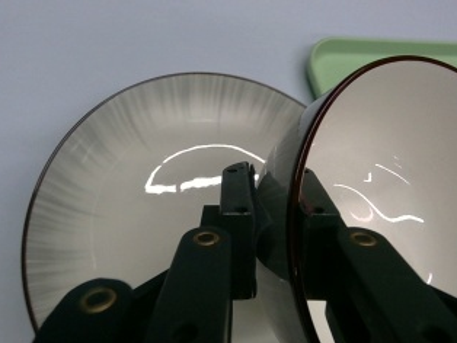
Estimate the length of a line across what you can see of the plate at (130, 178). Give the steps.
Actual size ≈ 15.0 cm
Edge pixels: (27, 298), (232, 77)
Apparent size = √((232 − 27)² + (298 − 77)²) = 301 px
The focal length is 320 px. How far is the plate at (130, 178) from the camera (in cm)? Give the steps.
Depth = focal length × actual size ÷ apparent size = 320 × 15.0 ÷ 301 = 15.9 cm
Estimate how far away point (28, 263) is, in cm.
13.1
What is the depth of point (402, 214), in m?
0.162
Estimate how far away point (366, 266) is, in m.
0.063
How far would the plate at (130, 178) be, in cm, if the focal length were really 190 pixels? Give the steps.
Depth = focal length × actual size ÷ apparent size = 190 × 15.0 ÷ 301 = 9.5 cm
